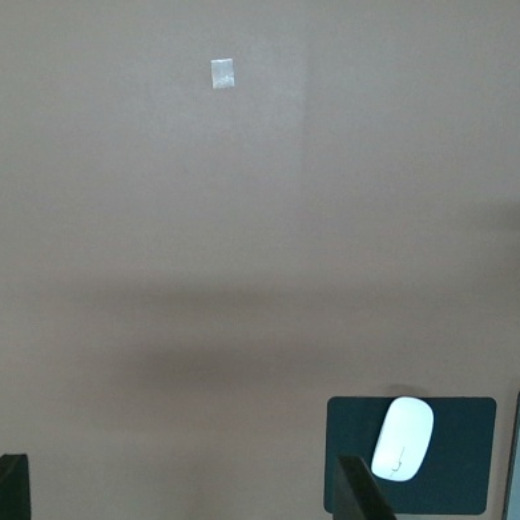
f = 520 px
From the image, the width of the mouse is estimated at 5.9 cm.
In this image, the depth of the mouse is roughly 62.1 cm.
